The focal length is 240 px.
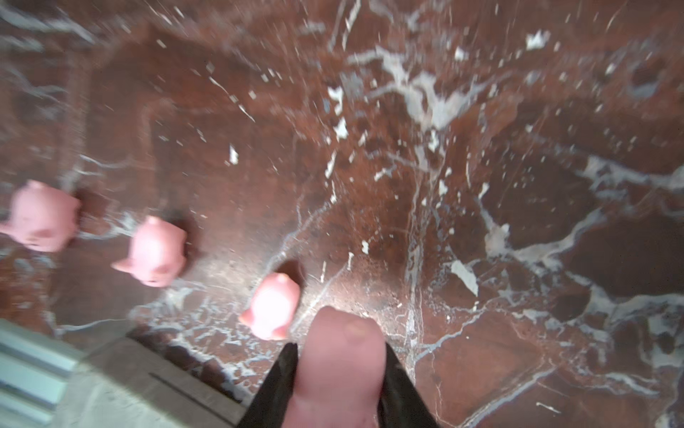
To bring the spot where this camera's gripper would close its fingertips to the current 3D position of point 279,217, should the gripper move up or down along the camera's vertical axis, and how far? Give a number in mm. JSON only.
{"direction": "up", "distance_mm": 49}

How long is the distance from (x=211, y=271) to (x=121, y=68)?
16.4 cm

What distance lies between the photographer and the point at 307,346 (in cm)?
8.0

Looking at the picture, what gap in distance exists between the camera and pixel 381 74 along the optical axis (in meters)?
0.172

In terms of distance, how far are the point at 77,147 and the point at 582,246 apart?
385 millimetres

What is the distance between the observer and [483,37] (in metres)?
0.166

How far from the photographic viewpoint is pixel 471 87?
0.552 ft

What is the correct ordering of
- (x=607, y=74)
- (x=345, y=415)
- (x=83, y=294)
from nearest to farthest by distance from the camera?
(x=345, y=415) → (x=607, y=74) → (x=83, y=294)

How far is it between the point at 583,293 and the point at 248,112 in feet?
0.880

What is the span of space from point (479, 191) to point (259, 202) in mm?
160

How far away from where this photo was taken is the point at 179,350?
19.2cm

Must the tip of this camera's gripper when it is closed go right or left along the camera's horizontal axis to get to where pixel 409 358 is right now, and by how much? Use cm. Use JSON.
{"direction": "right", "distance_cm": 5.8}

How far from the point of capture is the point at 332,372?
75 millimetres

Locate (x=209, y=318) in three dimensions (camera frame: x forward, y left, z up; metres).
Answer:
(0.189, 0.096, -0.076)

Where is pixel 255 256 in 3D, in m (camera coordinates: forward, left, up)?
(0.185, 0.059, -0.029)

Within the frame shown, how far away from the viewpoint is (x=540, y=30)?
6.43 inches

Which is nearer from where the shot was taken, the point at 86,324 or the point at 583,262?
the point at 583,262

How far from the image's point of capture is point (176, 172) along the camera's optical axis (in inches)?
7.35

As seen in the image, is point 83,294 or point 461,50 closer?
point 461,50

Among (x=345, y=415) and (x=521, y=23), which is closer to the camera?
(x=345, y=415)

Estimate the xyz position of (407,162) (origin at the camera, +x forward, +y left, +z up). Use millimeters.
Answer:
(173, -54, 36)

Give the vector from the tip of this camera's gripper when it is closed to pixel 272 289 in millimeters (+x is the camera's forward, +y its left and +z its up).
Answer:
(65, 39, 5)

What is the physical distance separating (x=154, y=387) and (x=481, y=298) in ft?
0.780

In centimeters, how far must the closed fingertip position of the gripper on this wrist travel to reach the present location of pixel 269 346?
11.3

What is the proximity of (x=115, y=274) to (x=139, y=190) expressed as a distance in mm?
67

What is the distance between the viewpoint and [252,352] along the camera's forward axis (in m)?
0.187

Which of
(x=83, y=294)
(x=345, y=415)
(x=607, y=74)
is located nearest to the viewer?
(x=345, y=415)
